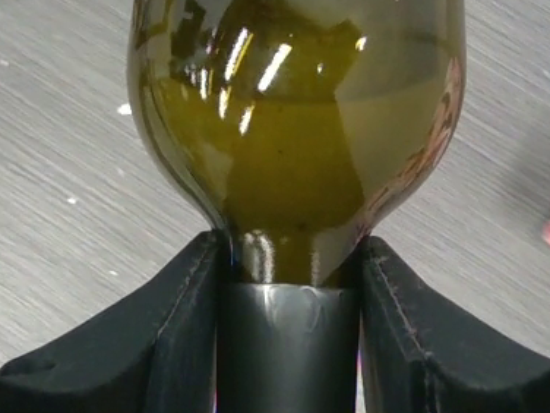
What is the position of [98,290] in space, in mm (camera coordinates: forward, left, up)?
(378, 103, -49)

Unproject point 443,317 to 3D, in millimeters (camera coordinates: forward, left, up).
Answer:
(94, -25, -16)

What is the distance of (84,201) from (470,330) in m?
0.325

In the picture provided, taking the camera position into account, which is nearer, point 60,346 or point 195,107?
point 60,346

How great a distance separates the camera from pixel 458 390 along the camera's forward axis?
0.058 m

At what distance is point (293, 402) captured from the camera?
116 millimetres

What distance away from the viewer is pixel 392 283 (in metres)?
0.110

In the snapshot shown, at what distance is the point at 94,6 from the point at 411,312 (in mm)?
345

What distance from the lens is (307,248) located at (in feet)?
0.396

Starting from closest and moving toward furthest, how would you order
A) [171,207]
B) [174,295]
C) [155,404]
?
[155,404] < [174,295] < [171,207]

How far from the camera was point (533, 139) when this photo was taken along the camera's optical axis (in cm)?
36.4

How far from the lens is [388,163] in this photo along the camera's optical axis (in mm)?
118

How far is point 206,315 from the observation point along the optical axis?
12.0 centimetres

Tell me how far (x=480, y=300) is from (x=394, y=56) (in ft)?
0.921

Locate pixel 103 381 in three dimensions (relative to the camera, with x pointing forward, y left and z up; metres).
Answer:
(0.065, 0.017, -0.017)

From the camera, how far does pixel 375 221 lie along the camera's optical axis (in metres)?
0.128

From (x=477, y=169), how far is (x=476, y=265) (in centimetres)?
5.6

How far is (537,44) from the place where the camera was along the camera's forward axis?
365mm

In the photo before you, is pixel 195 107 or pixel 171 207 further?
pixel 171 207

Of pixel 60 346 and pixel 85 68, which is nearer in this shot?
pixel 60 346

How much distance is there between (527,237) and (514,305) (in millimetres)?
39

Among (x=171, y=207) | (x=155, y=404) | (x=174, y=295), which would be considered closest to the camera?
(x=155, y=404)

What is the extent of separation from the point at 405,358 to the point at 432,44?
0.063 m
